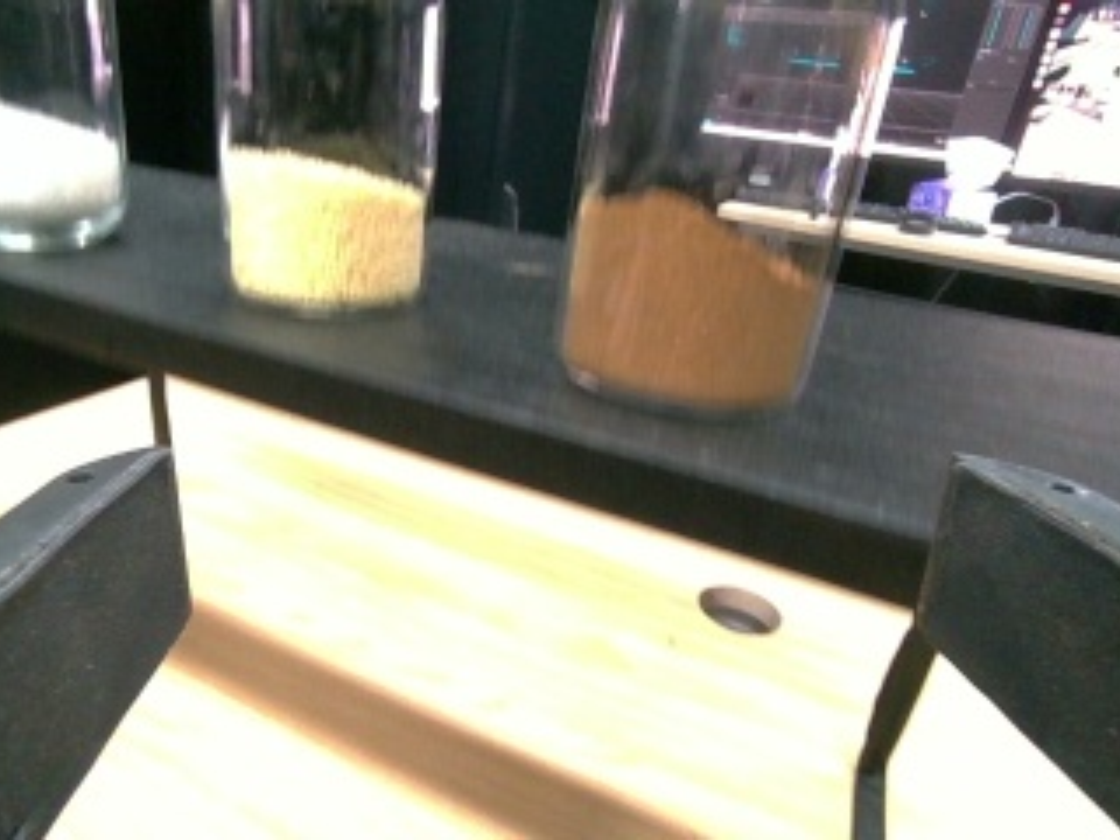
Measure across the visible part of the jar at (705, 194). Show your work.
Actual span ≈ 5.4 cm
Opposite edges: (579, 177), (846, 215)
Apparent span = √((846 − 579)² + (215 − 177)²) = 270 px
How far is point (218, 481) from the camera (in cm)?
54.0
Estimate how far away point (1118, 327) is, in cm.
148.3
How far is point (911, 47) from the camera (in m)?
1.49
